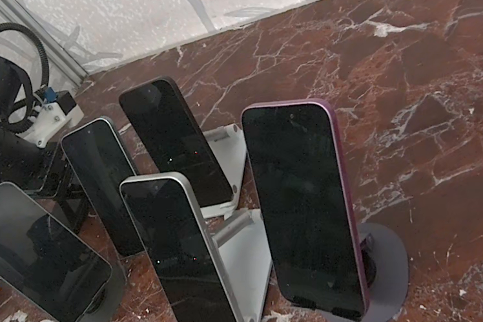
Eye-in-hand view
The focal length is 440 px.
length the purple phone please
Reply in plain English.
=> Taking its longest dimension, the purple phone measures about 0.145 m.
Guess how far the purple phone is from the lens. Reply in plain English.
=> The distance between the lens and the purple phone is 0.286 m.
